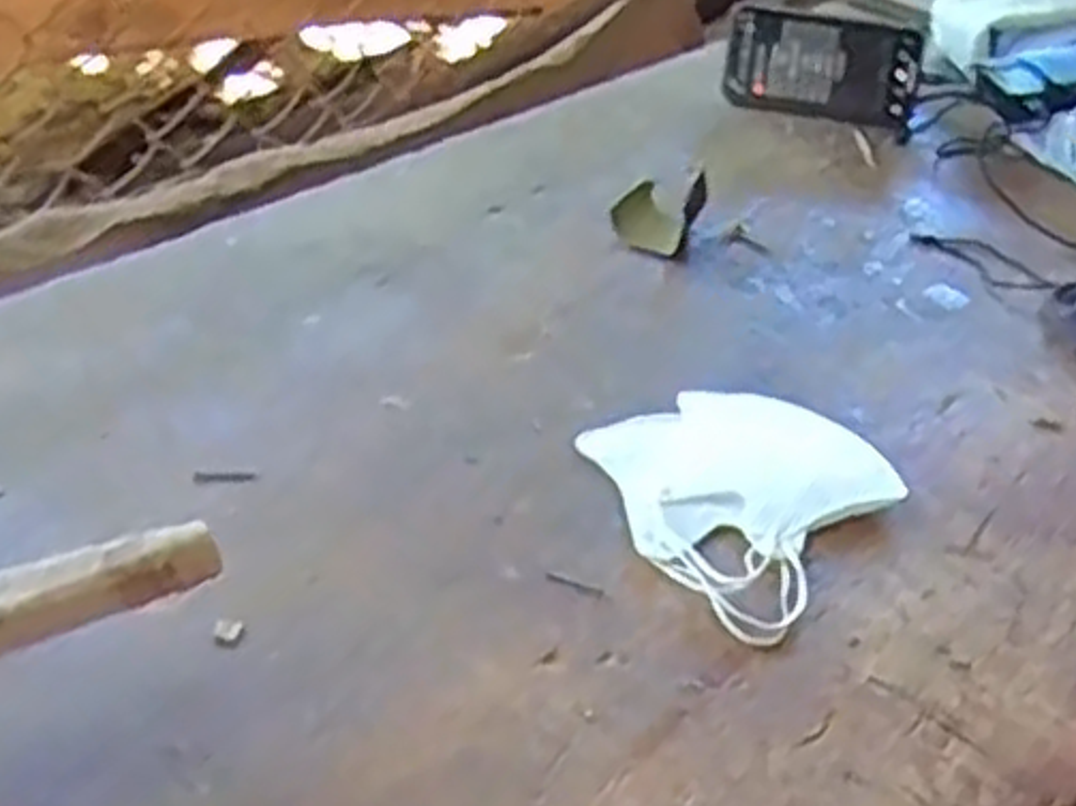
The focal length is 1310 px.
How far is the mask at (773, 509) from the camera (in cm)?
61.5
